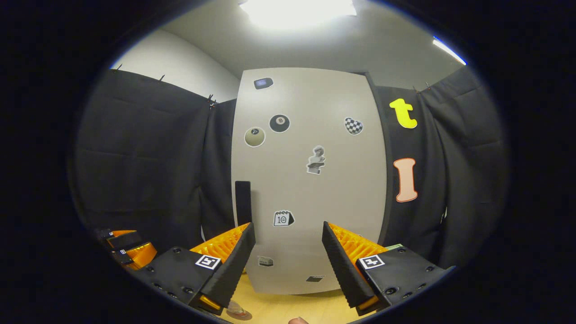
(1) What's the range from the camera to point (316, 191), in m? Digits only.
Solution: 0.287
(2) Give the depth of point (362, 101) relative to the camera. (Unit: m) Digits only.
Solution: 0.304
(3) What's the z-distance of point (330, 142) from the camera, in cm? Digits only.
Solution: 29.4
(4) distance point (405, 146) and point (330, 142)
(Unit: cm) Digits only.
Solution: 23.3
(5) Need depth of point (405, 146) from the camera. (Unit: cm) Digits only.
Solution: 29.4
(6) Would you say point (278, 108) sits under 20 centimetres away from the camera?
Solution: no
